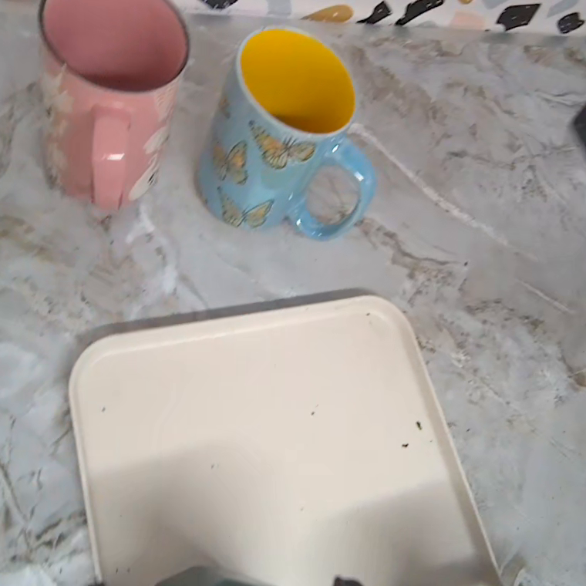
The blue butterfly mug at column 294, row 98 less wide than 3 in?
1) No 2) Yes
1
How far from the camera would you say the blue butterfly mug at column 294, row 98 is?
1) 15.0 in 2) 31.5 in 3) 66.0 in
1
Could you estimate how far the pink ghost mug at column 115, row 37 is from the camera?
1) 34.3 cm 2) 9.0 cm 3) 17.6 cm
1
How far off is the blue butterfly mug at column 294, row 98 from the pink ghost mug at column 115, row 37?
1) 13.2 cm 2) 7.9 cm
1
